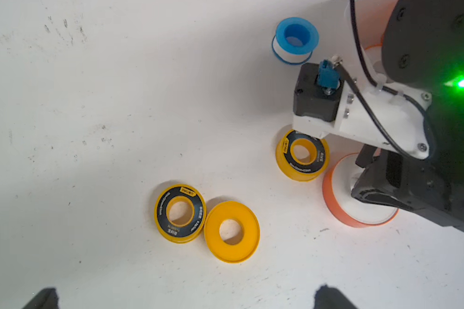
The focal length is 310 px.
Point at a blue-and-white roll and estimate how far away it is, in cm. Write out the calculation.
Position in the image: (296, 37)
Endpoints: (284, 61), (305, 20)
Apparent span = √((305 − 284)² + (61 − 20)²) = 46 px
True span ≈ 5.9 cm
Depth = focal length × true span / apparent span = 310 × 5.9 / 46 = 39.8 cm
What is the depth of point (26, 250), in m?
0.321
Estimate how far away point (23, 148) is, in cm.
36.1
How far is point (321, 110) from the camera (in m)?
0.221
